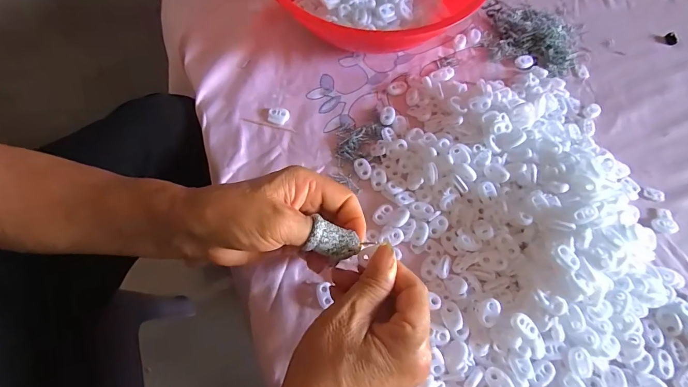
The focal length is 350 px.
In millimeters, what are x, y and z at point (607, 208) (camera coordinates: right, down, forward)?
(226, 13, 304)

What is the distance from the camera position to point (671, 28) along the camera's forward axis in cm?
46.0

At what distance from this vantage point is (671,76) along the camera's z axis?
0.42 m

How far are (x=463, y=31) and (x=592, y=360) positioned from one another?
37.1 cm

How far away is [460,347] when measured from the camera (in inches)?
10.87

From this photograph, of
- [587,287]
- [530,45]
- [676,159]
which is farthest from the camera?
[530,45]

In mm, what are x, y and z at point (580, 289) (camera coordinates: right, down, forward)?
(183, 75, 274)

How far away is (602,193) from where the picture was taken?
31.0cm

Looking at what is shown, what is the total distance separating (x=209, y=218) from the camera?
23.5cm

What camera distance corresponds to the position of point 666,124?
0.39 metres

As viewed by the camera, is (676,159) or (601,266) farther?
(676,159)

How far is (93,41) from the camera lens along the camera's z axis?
0.71 m

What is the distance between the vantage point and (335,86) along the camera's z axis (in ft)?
1.32

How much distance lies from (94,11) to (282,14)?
46.6cm

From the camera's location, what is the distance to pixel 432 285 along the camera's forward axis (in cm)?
30.6

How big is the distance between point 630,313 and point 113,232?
41.0 centimetres

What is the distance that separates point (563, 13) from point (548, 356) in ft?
1.41

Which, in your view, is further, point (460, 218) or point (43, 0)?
point (43, 0)

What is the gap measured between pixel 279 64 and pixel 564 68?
1.100ft

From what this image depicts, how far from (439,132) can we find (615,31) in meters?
0.30

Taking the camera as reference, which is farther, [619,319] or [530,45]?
[530,45]

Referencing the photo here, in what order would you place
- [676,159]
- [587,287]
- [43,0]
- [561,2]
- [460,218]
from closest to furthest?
[587,287] < [460,218] < [676,159] < [561,2] < [43,0]

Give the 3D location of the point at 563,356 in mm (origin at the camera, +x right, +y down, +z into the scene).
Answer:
(170, 126, 274)
